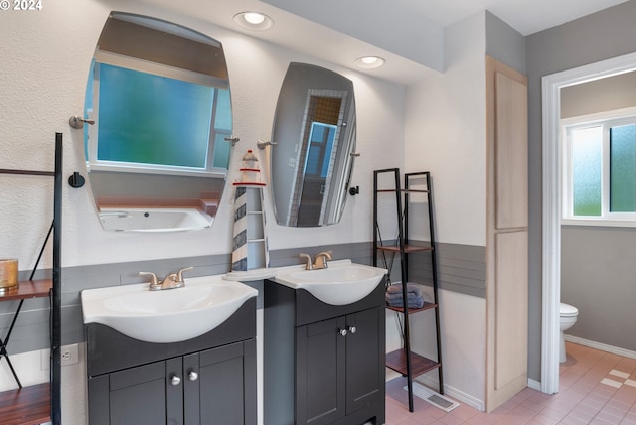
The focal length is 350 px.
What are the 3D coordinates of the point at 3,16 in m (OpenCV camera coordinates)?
(-1.16, -0.72, 1.30)

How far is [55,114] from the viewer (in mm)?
1406

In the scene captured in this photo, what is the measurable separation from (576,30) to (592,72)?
0.31m

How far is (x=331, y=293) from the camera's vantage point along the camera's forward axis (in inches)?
68.0

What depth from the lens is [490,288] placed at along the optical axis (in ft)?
7.21

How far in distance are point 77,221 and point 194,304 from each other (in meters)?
0.59

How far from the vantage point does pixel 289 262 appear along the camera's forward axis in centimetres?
208

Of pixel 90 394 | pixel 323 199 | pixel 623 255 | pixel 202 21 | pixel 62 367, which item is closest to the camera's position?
pixel 90 394

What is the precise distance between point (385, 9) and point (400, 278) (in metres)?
1.81

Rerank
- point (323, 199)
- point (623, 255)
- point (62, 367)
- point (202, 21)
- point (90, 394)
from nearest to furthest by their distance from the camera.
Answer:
1. point (90, 394)
2. point (62, 367)
3. point (202, 21)
4. point (323, 199)
5. point (623, 255)

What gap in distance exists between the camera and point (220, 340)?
1431 millimetres

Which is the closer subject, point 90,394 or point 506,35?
point 90,394

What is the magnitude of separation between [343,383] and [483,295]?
1028mm

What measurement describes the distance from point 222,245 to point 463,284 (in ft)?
5.08

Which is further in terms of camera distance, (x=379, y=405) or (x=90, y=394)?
(x=379, y=405)

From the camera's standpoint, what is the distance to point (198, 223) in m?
1.74

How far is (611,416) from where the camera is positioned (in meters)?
2.10

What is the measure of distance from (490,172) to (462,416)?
150 centimetres

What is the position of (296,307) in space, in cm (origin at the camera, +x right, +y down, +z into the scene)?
(-10, 45, 168)

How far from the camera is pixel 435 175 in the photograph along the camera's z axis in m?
2.47

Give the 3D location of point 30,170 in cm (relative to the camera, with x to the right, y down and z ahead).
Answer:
(-109, -16, 134)

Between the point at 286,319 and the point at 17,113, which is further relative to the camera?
the point at 286,319

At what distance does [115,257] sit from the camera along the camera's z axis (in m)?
1.54
